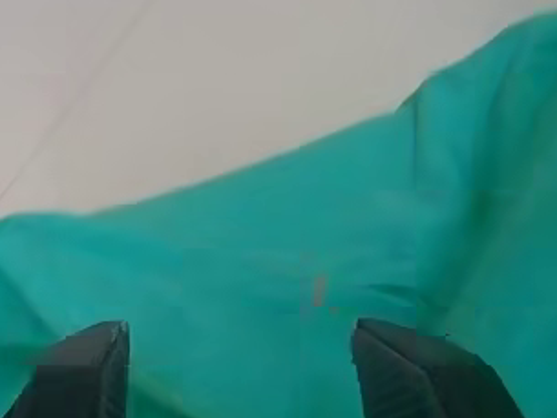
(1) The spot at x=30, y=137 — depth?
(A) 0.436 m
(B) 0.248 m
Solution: B
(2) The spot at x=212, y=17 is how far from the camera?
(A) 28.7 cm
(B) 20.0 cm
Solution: A
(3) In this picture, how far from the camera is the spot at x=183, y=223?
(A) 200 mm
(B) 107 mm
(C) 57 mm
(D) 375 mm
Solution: A
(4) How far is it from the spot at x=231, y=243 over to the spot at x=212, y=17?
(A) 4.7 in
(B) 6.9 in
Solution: A
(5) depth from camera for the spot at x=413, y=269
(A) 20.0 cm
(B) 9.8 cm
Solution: A
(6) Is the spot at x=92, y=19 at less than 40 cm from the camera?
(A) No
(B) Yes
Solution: B
